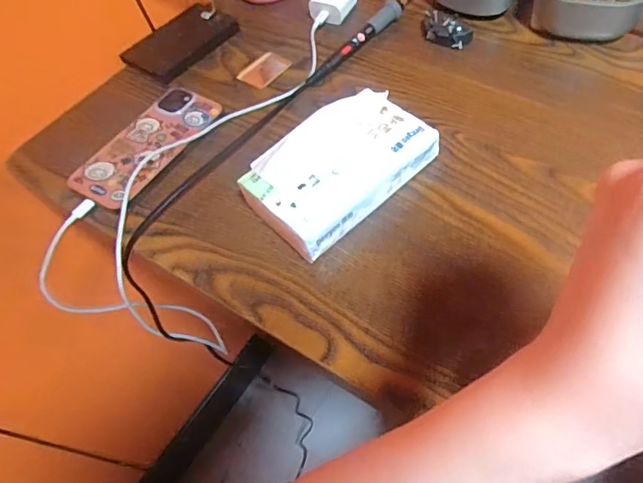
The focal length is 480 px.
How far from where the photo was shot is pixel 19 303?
670 mm

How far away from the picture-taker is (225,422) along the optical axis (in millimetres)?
1114

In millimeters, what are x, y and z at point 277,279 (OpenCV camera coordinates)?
(-31, 28, 392)

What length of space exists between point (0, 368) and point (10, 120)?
1.175ft

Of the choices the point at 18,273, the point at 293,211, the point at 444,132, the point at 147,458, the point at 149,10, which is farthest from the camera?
the point at 147,458

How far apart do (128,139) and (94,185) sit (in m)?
0.054

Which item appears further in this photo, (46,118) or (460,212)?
(46,118)

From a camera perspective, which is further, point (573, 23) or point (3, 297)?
point (3, 297)

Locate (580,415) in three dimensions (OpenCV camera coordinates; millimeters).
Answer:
(75, 50, 131)

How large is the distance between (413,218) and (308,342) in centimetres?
13.3

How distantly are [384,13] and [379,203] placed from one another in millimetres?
244

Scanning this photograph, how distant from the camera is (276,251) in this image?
40.5cm

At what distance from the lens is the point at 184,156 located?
471mm

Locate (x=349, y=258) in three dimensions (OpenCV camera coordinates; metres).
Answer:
(0.025, 0.013, 0.393)

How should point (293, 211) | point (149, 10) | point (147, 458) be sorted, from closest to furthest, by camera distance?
point (293, 211), point (149, 10), point (147, 458)

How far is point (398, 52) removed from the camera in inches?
19.93

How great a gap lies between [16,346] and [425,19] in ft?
2.181

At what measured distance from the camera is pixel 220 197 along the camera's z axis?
446 mm

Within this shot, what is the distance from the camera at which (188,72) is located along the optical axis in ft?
1.731

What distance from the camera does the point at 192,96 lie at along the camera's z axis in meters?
0.495

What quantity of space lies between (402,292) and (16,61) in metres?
0.437

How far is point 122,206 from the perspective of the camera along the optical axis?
1.448 feet

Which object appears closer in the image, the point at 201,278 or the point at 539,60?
the point at 201,278
